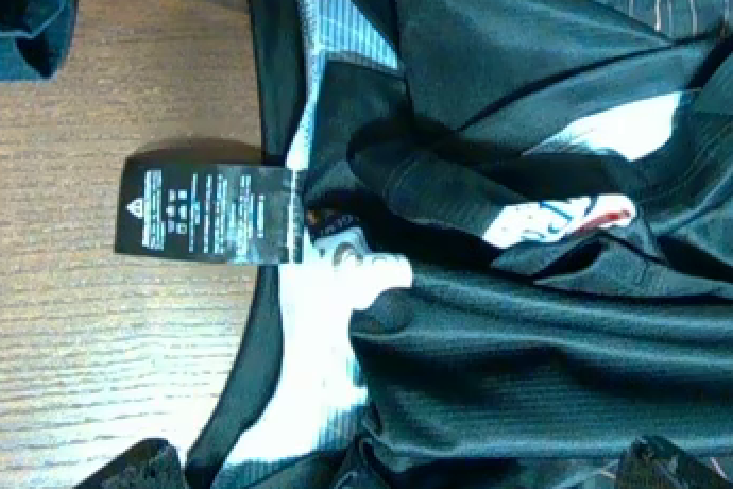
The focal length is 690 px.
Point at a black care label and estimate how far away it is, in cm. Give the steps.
Location: (207, 213)
Edge pixels: (122, 205), (300, 219)
Size in pixels = √((300 - 122)² + (219 - 205)²) = 179 px
Physical size ≈ 5.5 cm
Depth = focal length · physical size / size in pixels = 690 · 5.5 / 179 = 21.2 cm
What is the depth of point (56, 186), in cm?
20.8
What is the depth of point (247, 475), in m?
0.216
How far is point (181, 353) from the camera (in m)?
0.216
